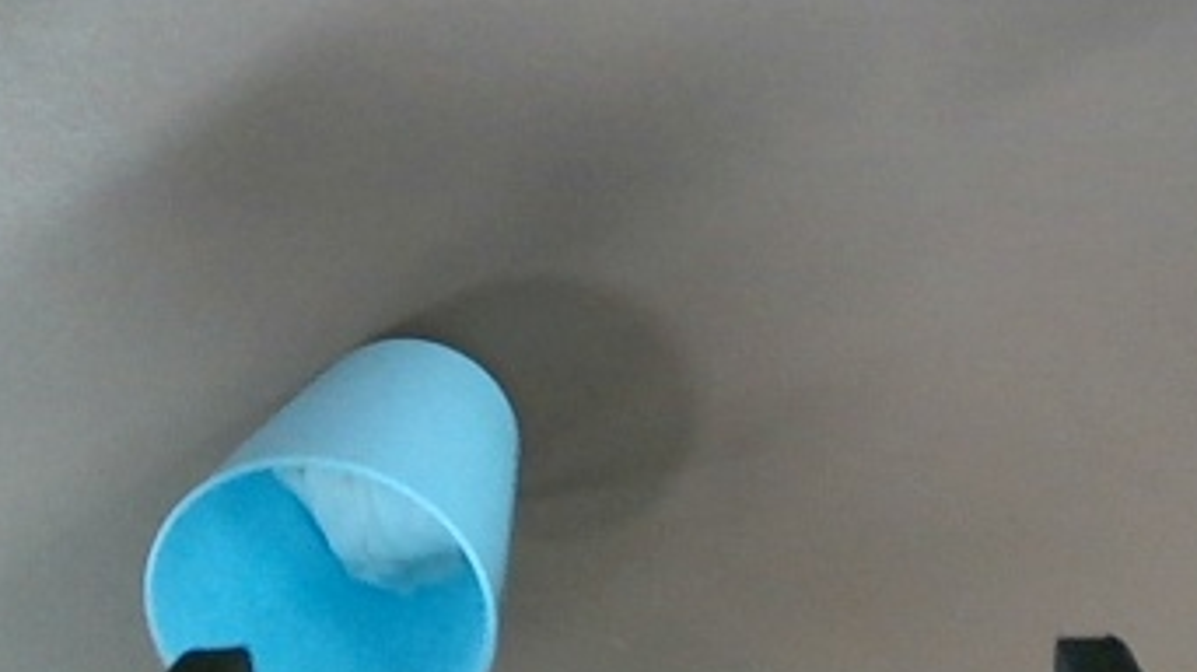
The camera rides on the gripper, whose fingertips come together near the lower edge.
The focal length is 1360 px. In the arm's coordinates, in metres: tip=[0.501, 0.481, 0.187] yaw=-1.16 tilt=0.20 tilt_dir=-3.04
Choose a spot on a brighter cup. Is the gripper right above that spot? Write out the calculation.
Brighter cup: pixel (369, 670)
Where the gripper would land: (748, 181)
Offset right in the image ≈ -0.083 m
Offset up in the image ≈ -0.096 m
Image right, in the arm's axes = (cos(yaw), sin(yaw)) = (cos(-1.16), sin(-1.16)) = (0.399, -0.917)
Image up, in the arm's axes = (-sin(yaw), cos(yaw)) = (0.917, 0.399)
Move = offset right × image right + offset up × image up = -0.083 × (0.399, -0.917) + (-0.096) × (0.917, 0.399) = (-0.121, 0.038) m
Goal = tip + move = (0.501, 0.481) + (-0.121, 0.038) = (0.380, 0.519) m
Length of the move = √((-0.121)² + 0.038²) = 0.127 m
Lined up (within 0.02 m)? 0.127 ≥ 0.02, so no
